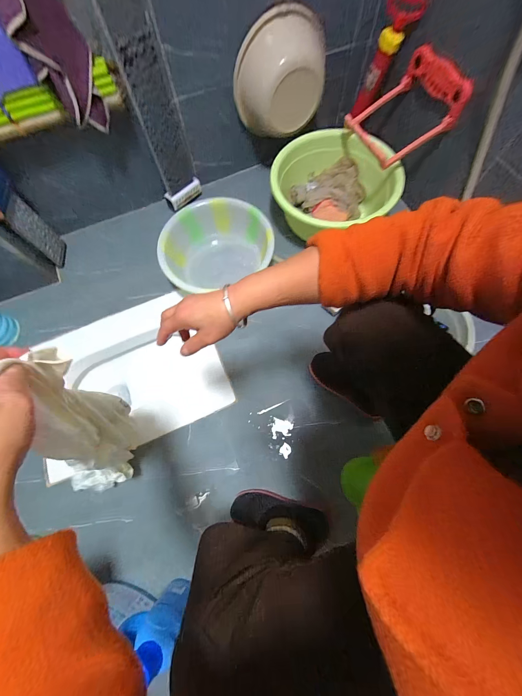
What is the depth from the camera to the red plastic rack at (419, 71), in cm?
76.0
